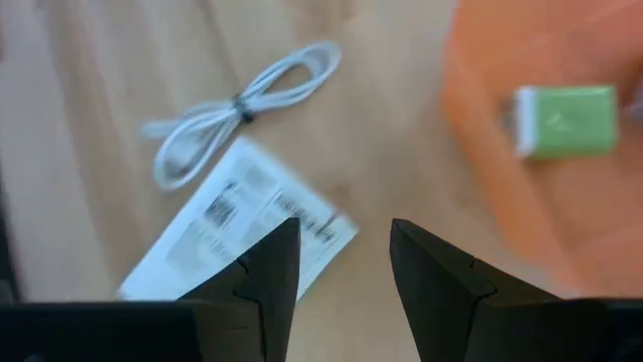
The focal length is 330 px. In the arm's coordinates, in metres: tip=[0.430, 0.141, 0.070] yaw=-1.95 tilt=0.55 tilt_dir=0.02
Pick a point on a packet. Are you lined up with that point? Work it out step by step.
Packet: at (236, 241)
Going straight down, the gripper lands at: (370, 234)
Offset right in the picture ≈ -0.072 m
Offset up in the picture ≈ -0.004 m
Picture right, in the arm's axes = (cos(yaw), sin(yaw)) = (cos(-1.95), sin(-1.95)) = (-0.370, -0.929)
Picture up, in the arm's axes = (-sin(yaw), cos(yaw)) = (0.929, -0.370)
Move = offset right × picture right + offset up × picture up = -0.072 × (-0.370, -0.929) + (-0.004) × (0.929, -0.370) = (0.023, 0.068) m
Goal = tip + move = (0.430, 0.141) + (0.023, 0.068) = (0.453, 0.209) m
Length of the move = √(0.023² + 0.068²) = 0.072 m
Lined up (within 0.02 m)? 0.072 ≥ 0.02, so no
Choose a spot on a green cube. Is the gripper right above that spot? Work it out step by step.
Green cube: at (563, 120)
Going straight down, the gripper lands at: (370, 234)
Offset right in the picture ≈ 0.086 m
Offset up in the picture ≈ 0.051 m
Picture right, in the arm's axes = (cos(yaw), sin(yaw)) = (cos(-1.95), sin(-1.95)) = (-0.370, -0.929)
Picture up, in the arm's axes = (-sin(yaw), cos(yaw)) = (0.929, -0.370)
Move = offset right × picture right + offset up × picture up = 0.086 × (-0.370, -0.929) + 0.051 × (0.929, -0.370) = (0.016, -0.099) m
Goal = tip + move = (0.430, 0.141) + (0.016, -0.099) = (0.446, 0.042) m
Length of the move = √(0.016² + (-0.099)²) = 0.100 m
Lined up (within 0.02 m)? 0.100 ≥ 0.02, so no
